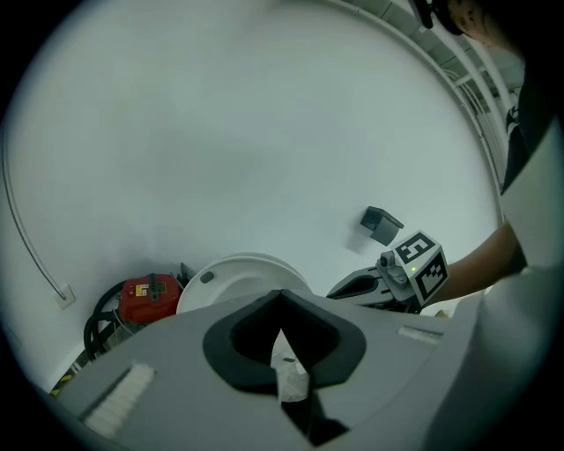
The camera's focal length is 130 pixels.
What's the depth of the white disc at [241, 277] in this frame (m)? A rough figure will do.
~0.31 m
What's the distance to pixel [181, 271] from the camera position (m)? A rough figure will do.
~0.64 m
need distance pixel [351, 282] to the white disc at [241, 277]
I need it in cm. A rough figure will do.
~25 cm
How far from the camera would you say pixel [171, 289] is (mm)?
~439 mm
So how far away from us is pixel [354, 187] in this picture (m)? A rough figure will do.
~0.56 m
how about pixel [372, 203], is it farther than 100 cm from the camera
no
